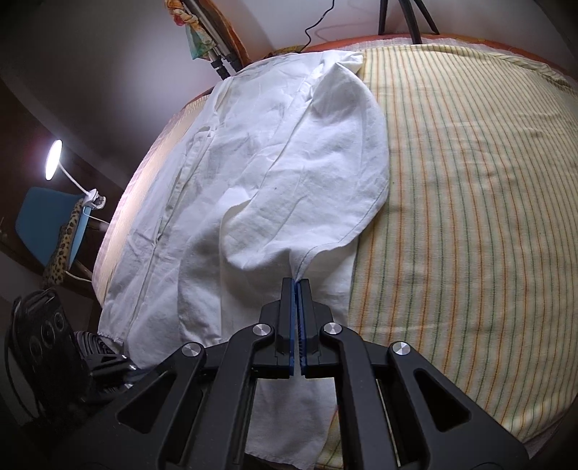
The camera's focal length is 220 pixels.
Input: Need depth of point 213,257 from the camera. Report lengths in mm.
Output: Its depth is about 162 millimeters.
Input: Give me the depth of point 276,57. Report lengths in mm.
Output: Point 276,57 sits about 364 millimeters away.
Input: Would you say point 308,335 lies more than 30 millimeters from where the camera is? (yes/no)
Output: Yes
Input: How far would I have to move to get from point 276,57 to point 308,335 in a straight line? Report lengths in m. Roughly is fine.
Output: Around 0.49 meters, point to point.
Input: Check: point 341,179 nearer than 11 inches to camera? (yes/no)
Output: Yes
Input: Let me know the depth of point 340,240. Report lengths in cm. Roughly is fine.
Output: Approximately 13 centimeters.
